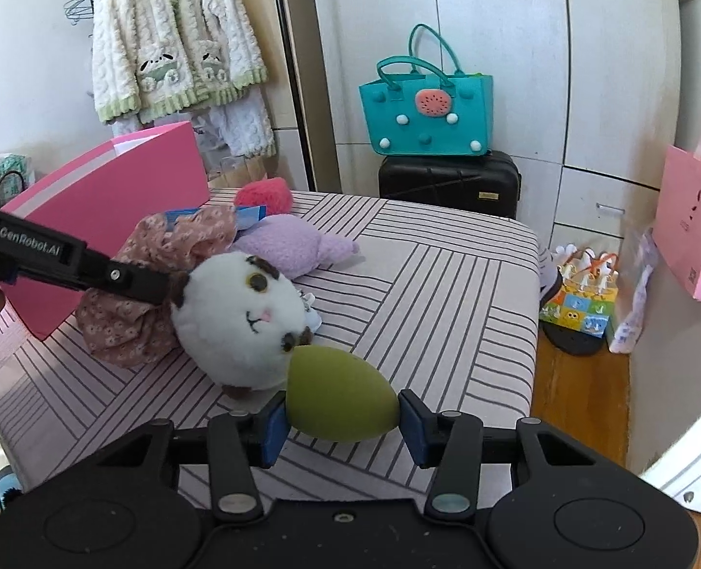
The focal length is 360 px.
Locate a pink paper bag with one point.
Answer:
[696, 234]

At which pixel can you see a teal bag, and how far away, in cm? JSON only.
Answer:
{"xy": [427, 112], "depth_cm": 76.4}

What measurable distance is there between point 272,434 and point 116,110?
1.04 metres

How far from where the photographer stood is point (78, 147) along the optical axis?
1148 millimetres

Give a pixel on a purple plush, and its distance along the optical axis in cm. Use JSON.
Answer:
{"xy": [293, 243], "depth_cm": 26.2}

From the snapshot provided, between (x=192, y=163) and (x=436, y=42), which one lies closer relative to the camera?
(x=192, y=163)

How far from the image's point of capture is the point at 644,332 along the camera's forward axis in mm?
829

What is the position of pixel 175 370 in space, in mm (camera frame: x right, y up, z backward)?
(-113, -54, -210)

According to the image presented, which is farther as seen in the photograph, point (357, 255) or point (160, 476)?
point (357, 255)

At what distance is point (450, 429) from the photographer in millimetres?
95

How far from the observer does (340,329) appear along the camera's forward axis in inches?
8.97

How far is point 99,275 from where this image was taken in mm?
148

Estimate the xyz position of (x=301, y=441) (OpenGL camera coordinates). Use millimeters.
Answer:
(-24, -77, -165)

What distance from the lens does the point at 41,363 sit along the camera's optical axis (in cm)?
22.5

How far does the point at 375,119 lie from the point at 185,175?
58.5cm

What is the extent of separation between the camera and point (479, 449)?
0.243ft

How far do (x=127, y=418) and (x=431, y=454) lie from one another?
0.608ft

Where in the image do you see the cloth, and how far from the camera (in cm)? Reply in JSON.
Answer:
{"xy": [119, 331], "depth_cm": 17.9}

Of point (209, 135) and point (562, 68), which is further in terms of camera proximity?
point (209, 135)

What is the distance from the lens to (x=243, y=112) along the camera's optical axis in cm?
116.7

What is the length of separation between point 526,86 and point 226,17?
3.038 ft

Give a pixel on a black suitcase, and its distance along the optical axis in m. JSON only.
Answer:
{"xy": [449, 180], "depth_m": 0.815}

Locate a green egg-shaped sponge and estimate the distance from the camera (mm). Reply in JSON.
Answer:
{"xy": [340, 394], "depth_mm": 124}
